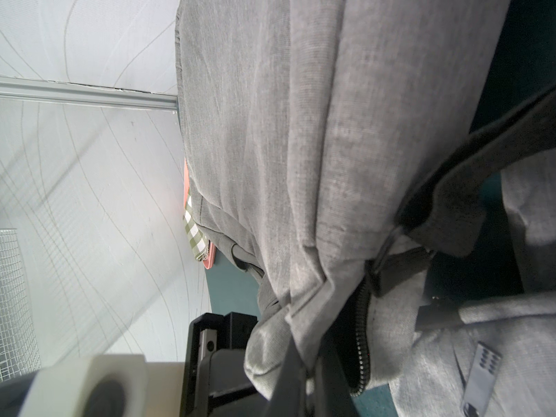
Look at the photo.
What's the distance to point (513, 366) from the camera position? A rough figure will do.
About 8 cm.
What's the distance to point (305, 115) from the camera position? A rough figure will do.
About 7 cm.
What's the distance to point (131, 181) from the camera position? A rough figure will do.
About 66 cm.
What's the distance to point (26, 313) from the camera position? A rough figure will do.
About 54 cm.
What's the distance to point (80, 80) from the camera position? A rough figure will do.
About 58 cm.
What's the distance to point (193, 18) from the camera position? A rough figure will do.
About 25 cm.
